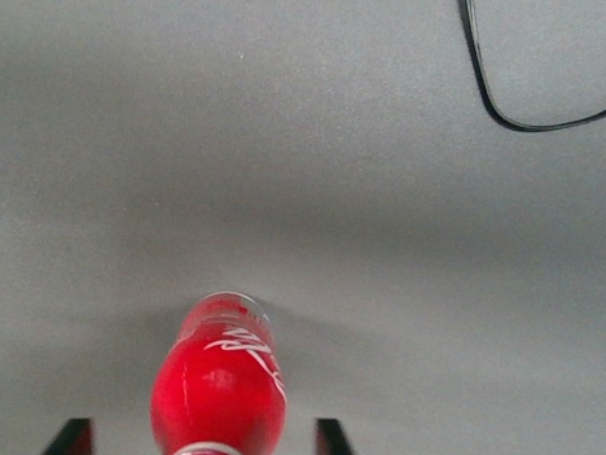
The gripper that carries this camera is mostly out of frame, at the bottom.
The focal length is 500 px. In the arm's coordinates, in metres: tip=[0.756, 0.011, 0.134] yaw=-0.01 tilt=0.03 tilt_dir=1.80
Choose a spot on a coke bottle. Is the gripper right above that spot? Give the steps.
Coke bottle: pixel (214, 402)
Where the gripper would land: (197, 437)
Error right in the picture ≈ 0.006 m
Error up in the picture ≈ 0.014 m
Picture right, in the arm's axes = (cos(yaw), sin(yaw)) = (cos(-0.01), sin(-0.01)) = (1.000, -0.010)
Picture up, in the arm's axes = (-sin(yaw), cos(yaw)) = (0.010, 1.000)
Move = error right · picture right + error up · picture up = 0.006 · (1.000, -0.010) + 0.014 · (0.010, 1.000) = (0.006, 0.014) m
Goal = tip + move = (0.756, 0.011) + (0.006, 0.014) = (0.762, 0.025) m
Distance to move = √(0.006² + 0.014²) = 0.015 m
Lined up (within 0.02 m)? 0.015 < 0.02, so yes
